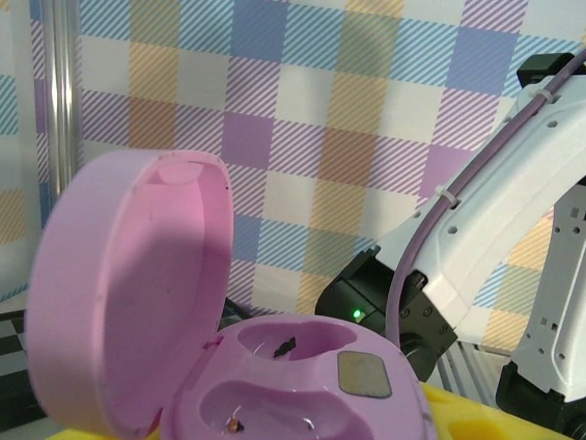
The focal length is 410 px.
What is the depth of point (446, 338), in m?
0.26
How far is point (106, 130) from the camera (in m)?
0.74
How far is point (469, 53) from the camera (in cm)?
62.1
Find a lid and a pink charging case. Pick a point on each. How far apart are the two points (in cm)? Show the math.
Lid: at (131, 275), depth: about 6.5 cm
Pink charging case: at (259, 417), depth: about 6.6 cm
Difference across the image: about 3.1 cm
Depth difference = 6.6 - 6.5 = 0.1 cm
Straight-line distance = sqrt(difference across the image^2 + depth difference^2) = sqrt(3.1^2 + 0.1^2) = 3.1 cm
